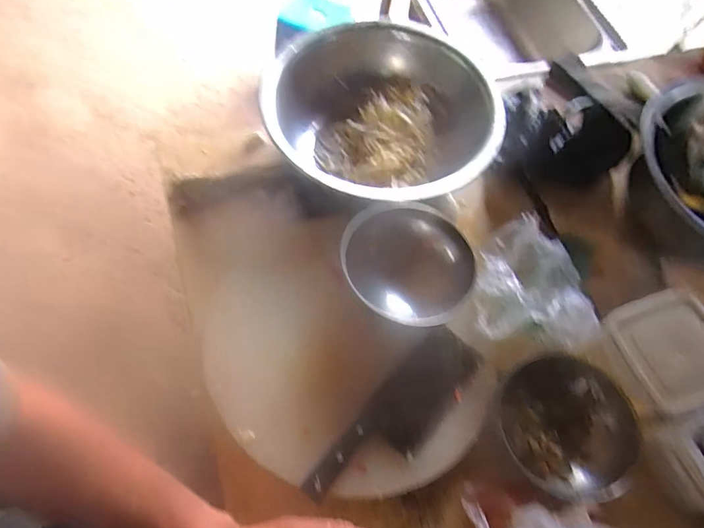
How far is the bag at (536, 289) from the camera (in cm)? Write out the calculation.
Opposite edges: (529, 212), (529, 332)
Physical span ≈ 16.7 cm
Apparent span = 332 − 212 = 120 px
Focal length ≈ 410 px
Depth = focal length × physical span ÷ apparent span = 410 × 16.7 ÷ 120 = 57.1 cm
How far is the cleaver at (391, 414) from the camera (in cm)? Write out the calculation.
Opposite edges: (452, 331), (315, 502)
Physical span ≈ 27.0 cm
Apparent span = √((452 − 315)² + (502 − 331)²) = 219 px
Depth = focal length × physical span ÷ apparent span = 410 × 27.0 ÷ 219 = 50.5 cm
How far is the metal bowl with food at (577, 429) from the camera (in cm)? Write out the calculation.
Opposite edges: (568, 354), (569, 505)
Physical span ≈ 19.0 cm
Apparent span = √((569 − 568)² + (505 − 354)²) = 151 px
Depth = focal length × physical span ÷ apparent span = 410 × 19.0 ÷ 151 = 51.6 cm
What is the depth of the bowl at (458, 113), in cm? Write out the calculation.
Opposite edges: (260, 113), (506, 113)
Physical span ≈ 40.3 cm
Apparent span = 506 − 260 = 246 px
Depth = focal length × physical span ÷ apparent span = 410 × 40.3 ÷ 246 = 67.2 cm
